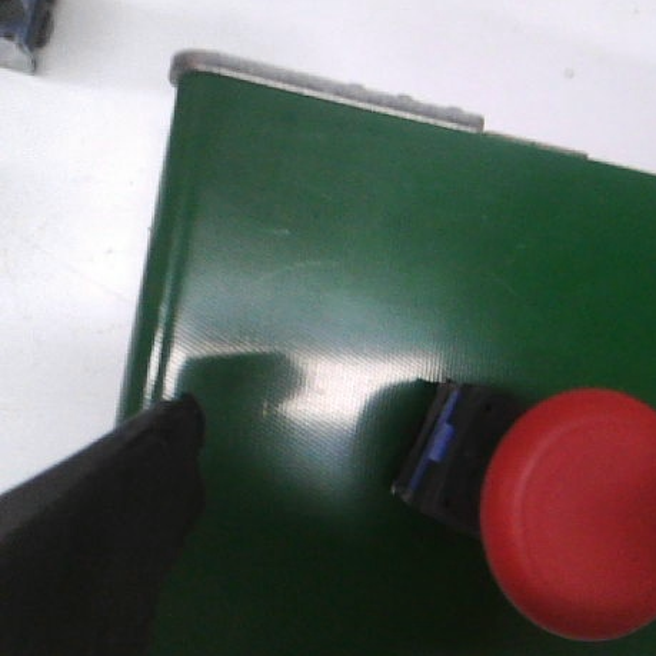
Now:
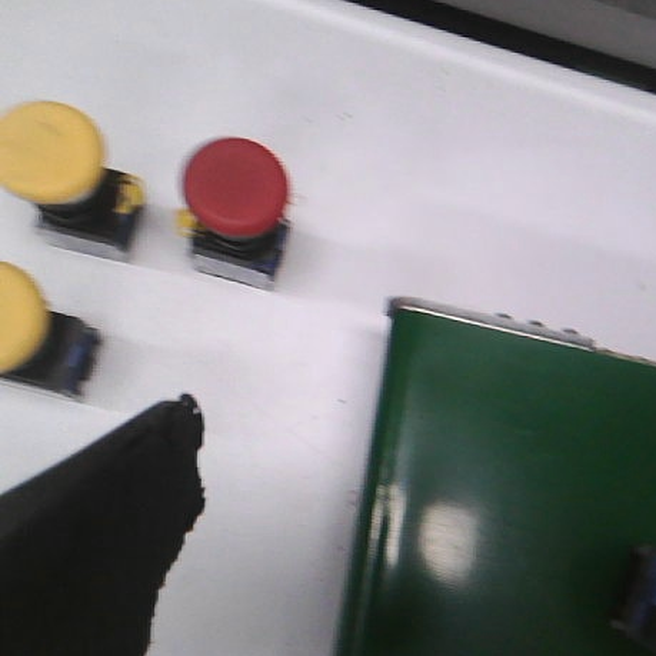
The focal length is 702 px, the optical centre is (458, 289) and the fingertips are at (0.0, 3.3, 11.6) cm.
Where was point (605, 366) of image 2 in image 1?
[491, 152]
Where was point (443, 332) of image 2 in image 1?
[254, 103]
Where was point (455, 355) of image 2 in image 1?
[270, 136]
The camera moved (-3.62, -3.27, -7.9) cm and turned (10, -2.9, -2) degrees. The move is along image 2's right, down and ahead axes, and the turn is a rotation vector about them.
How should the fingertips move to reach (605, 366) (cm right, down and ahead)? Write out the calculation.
Match in image 1: (491, 152)
Lens distortion: small
Corrected for the turn = (491, 152) rotated by (-10, 2.9, 2) degrees = (528, 278)
Disparity in y = 278 - 366 = -88 px
Pixels from centre = 278 - 289 = -11 px
Depth = (focal length * move down - pixels from centre * move ahead) / disparity = (702 * (-3.27) - (-11) * (-7.9)) / (-88) = (-2295.54 - 86.9) / (-88) = -2382.44 / (-88) = 27.1 cm
Right of the camera = (x - centre x) * depth / focal length = (605 - 458) * 27.1 / 702 = 5.7 cm
Down from the camera = (y - centre y) * depth / focal length = (366 - 289) * 27.1 / 702 = 3.0 cm
Offset = (right, down, depth) - fingertips = (5.7, 3.0, 27.1) - (0.0, 3.3, 11.6) = (5.7, -0.3, 15.5) cm
Between the fingers? no
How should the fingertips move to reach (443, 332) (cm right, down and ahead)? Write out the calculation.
Match in image 1: (254, 103)
Lens distortion: small
Corrected for the turn = (254, 103) rotated by (-10, 2.9, 2) degrees = (302, 225)
Disparity in x = 302 - 443 = -141 px
Pixels from centre = 302 - 458 = -156 px
Depth = (focal length * move right - pixels from centre * move ahead) / disparity = (702 * (-3.62) - (-156) * (-7.9)) / (-141) = (-2541.24 - 1232.4) / (-141) = -3773.64 / (-141) = 26.8 cm
Right of the camera = (x - centre x) * depth / focal length = (443 - 458) * 26.8 / 702 = -0.6 cm
Down from the camera = (y - centre y) * depth / focal length = (332 - 289) * 26.8 / 702 = 1.6 cm
Offset = (right, down, depth) - fingertips = (-0.6, 1.6, 26.8) - (0.0, 3.3, 11.6) = (-0.6, -1.7, 15.2) cm
Between the fingers? no
